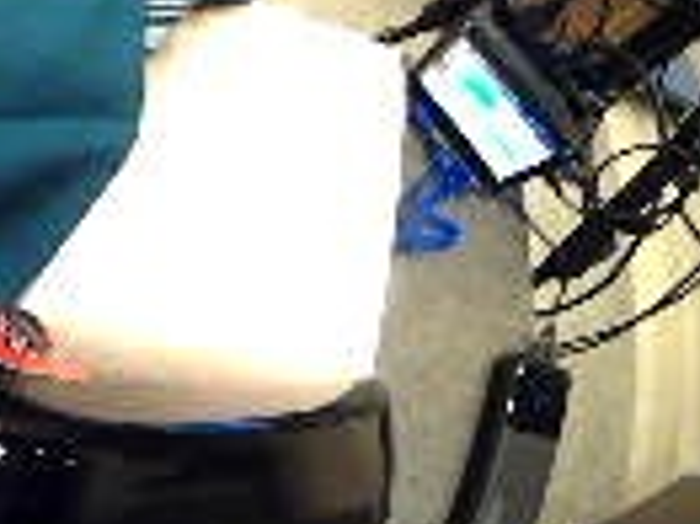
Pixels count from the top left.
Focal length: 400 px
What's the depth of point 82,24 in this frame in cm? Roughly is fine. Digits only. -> 18
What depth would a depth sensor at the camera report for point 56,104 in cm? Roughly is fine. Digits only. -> 19
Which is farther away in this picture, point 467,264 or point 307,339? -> point 467,264
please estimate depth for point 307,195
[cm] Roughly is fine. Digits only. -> 28
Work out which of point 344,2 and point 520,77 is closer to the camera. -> point 520,77
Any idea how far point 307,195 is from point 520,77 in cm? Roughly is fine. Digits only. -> 17
